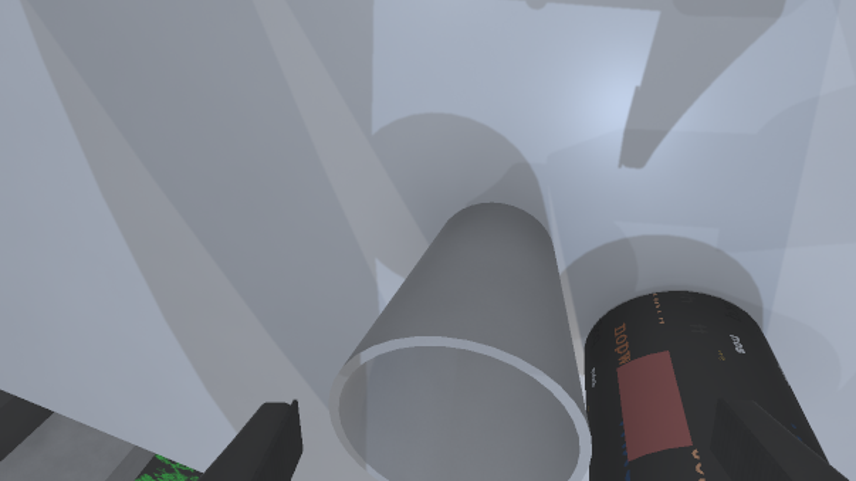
In my own camera frame, to point at the spot at (4,30) I have to go up.
In the gripper's frame, the spot at (469,424) sits relative to its pointing line, up or down, at 43 millimeters down.
Relative to the jaws, the side-to-side position of the cup is 8 millimeters to the left.
Looking down the gripper's axis, the fingertips are behind the can by 47 millimeters.
The remaining forward travel before the fingers are even with the cup is 66 millimeters.
